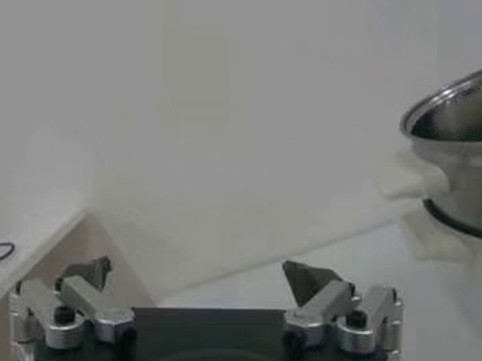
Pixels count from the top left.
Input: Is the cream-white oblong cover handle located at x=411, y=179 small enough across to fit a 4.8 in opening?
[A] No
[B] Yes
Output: [B]
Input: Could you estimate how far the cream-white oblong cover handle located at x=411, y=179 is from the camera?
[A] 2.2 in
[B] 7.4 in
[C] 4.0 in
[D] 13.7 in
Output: [D]
